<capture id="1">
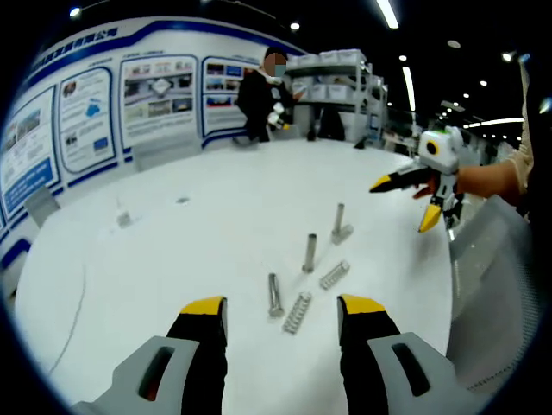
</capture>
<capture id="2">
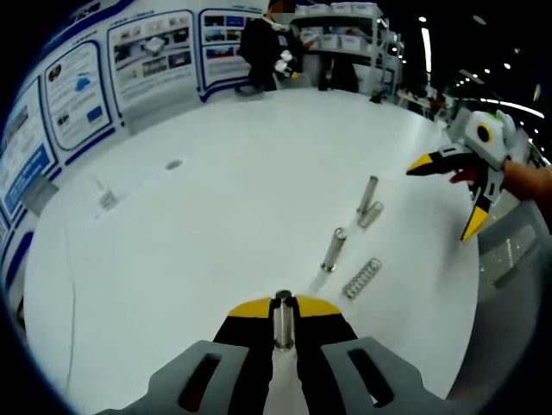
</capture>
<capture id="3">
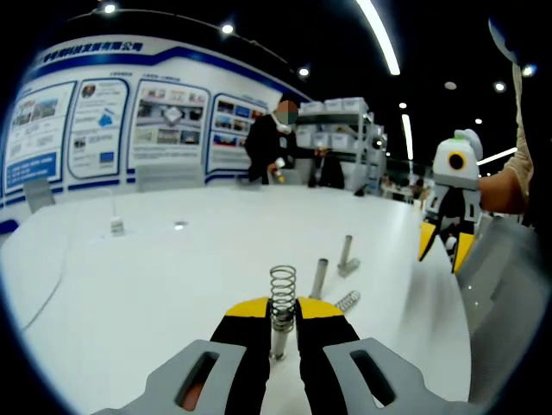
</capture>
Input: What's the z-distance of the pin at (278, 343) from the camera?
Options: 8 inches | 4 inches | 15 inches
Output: 4 inches
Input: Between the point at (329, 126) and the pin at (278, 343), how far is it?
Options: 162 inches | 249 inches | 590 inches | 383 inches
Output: 162 inches
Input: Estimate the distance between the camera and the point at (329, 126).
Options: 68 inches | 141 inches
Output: 141 inches
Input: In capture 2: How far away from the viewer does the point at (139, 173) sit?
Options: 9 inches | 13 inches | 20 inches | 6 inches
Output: 13 inches
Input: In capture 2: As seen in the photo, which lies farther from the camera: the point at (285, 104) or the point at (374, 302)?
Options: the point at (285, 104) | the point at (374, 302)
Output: the point at (285, 104)
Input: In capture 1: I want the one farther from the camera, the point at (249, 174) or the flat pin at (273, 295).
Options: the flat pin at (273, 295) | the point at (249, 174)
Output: the point at (249, 174)
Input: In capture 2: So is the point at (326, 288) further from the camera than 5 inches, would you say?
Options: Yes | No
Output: Yes
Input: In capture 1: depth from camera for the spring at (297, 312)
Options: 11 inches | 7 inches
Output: 7 inches
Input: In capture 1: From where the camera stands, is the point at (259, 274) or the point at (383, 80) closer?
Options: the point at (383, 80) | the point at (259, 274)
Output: the point at (259, 274)
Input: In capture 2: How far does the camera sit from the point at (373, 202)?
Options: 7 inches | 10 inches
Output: 10 inches
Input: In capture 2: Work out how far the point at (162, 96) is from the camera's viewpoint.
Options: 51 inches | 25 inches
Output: 25 inches
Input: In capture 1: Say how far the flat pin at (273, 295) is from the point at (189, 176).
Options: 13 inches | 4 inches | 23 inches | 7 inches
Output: 23 inches
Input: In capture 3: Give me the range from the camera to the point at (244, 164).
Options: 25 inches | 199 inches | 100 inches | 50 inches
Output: 100 inches
